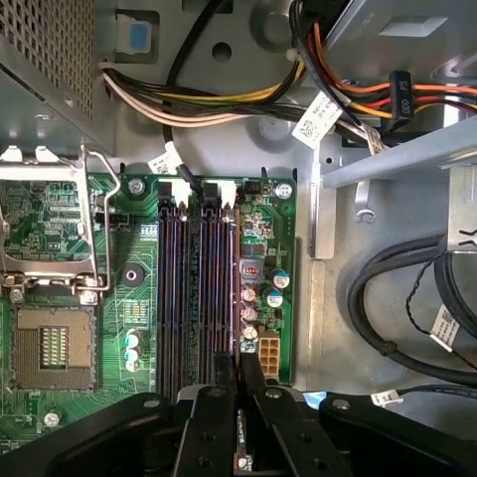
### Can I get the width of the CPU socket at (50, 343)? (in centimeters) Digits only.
4.1

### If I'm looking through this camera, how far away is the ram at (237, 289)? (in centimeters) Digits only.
18.9

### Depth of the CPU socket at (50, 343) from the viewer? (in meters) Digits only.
0.194

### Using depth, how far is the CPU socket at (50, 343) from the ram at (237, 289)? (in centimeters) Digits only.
9.6

